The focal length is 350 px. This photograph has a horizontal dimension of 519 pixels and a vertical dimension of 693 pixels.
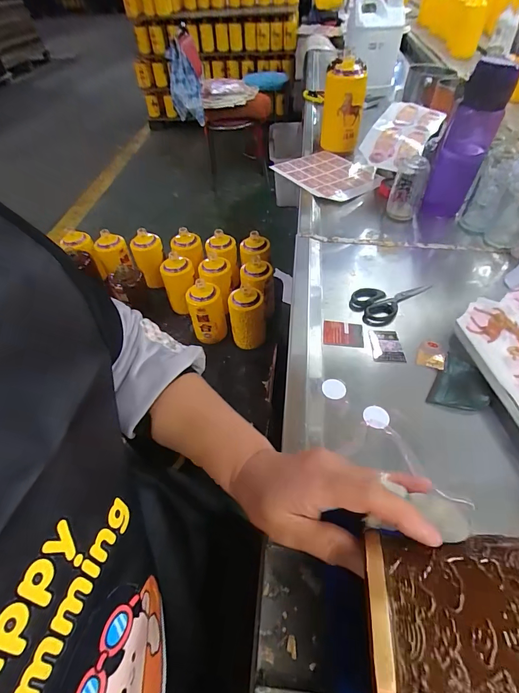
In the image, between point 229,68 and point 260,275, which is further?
point 229,68

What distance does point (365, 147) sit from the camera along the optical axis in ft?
2.14

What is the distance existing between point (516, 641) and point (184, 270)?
0.90 m

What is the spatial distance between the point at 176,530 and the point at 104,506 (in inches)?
8.35

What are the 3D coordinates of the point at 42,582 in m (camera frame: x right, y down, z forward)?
(-0.114, 0.123, 0.184)

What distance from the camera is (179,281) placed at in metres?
0.94

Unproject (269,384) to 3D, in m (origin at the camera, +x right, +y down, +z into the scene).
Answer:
(0.025, 0.094, 0.879)

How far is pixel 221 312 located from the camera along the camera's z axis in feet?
3.03

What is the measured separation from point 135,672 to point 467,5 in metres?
1.92

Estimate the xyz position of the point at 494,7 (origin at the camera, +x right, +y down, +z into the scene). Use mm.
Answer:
(889, -1283, 1331)

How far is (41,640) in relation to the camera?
0.18m

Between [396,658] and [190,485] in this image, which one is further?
[190,485]

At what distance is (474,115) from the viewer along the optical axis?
54.3 centimetres

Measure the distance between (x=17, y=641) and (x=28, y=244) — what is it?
206 mm

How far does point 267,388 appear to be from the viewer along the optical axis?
2.868 feet

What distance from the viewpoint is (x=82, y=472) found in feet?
0.70

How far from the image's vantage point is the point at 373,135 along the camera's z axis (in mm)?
677

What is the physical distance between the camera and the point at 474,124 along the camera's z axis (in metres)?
0.56

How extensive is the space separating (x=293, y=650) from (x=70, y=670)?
144 millimetres

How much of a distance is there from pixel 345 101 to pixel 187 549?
86.5cm

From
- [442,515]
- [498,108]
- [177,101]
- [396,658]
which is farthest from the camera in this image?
[177,101]

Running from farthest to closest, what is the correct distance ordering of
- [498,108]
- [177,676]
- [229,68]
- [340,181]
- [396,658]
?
[229,68] → [340,181] → [498,108] → [177,676] → [396,658]

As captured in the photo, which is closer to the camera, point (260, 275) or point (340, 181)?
point (340, 181)
